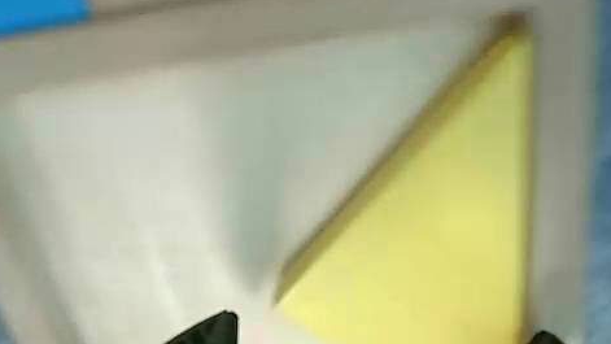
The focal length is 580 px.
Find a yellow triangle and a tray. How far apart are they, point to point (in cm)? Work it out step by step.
Yellow triangle: at (432, 279), depth ≈ 11.5 cm
Tray: at (239, 7), depth ≈ 9.7 cm
Offset across the image ≈ 5.9 cm
Depth offset = 11.5 - 9.7 = 1.8 cm
Straight-line distance = √(offset across the image² + depth offset²) = √(5.9² + 1.8²) = 6.2 cm
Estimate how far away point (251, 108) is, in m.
0.110
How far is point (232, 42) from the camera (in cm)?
9.9
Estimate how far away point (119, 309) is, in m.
0.136
